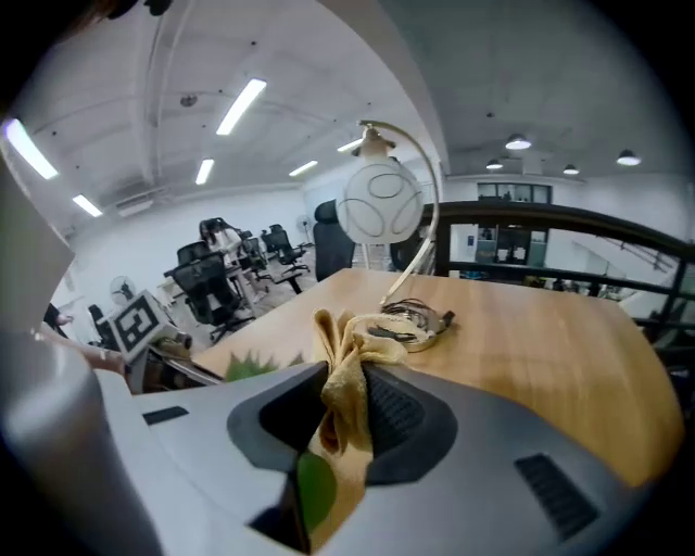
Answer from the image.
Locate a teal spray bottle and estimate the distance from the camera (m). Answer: Not in this picture.
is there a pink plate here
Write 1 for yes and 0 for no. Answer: 0
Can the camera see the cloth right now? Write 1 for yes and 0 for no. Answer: 1
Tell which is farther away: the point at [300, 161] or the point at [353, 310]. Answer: The point at [300, 161].
